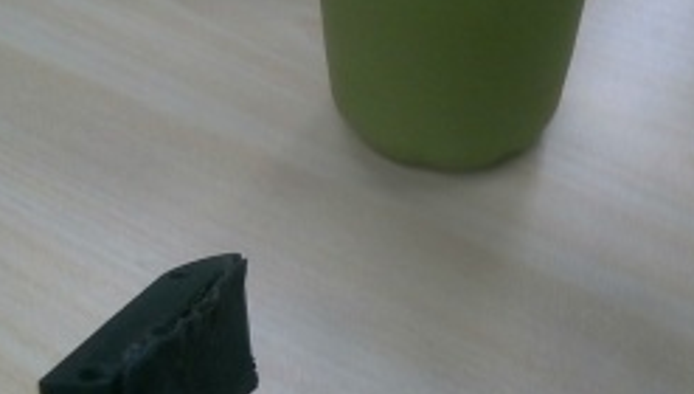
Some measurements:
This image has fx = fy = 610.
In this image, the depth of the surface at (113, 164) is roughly 0.189 m.
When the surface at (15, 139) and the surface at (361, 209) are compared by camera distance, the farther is the surface at (15, 139).
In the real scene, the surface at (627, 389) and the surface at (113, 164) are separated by 0.153 m, point to point.
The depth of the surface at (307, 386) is 0.137 m.
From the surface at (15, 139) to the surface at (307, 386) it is 0.124 m.
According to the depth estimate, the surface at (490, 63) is 0.151 m from the camera.
